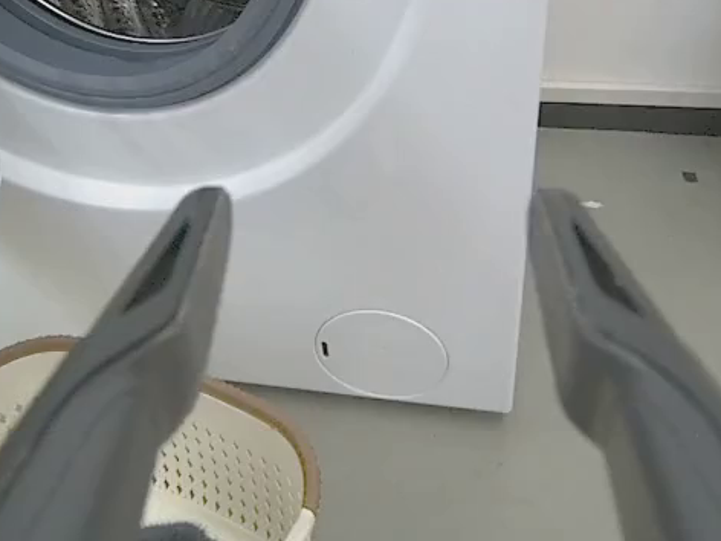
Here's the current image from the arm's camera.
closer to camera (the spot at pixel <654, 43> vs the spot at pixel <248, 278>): The spot at pixel <248, 278>.
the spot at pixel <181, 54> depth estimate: 51.3 centimeters.
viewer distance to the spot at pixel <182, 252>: 10.0 centimeters.
